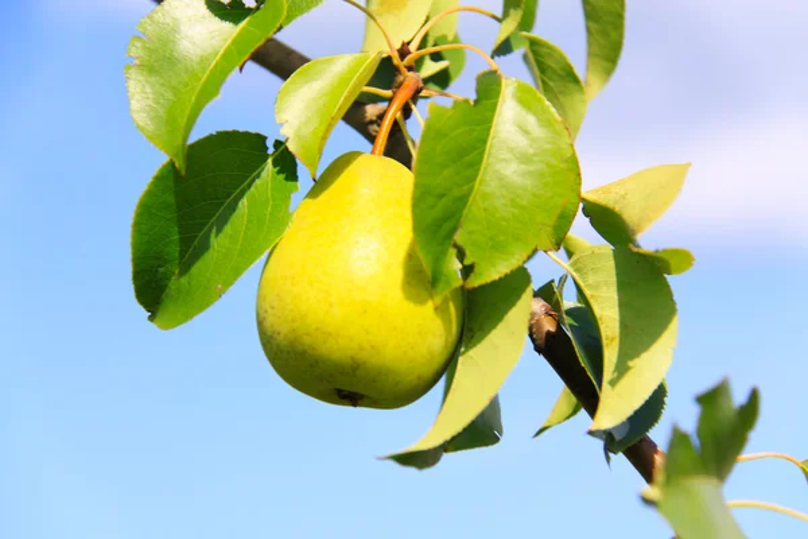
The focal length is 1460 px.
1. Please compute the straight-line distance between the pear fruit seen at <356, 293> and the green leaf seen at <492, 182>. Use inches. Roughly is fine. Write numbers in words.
Two inches.
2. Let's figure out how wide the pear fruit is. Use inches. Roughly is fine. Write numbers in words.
Three inches.
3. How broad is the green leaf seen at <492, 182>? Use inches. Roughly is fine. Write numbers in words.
Two inches.
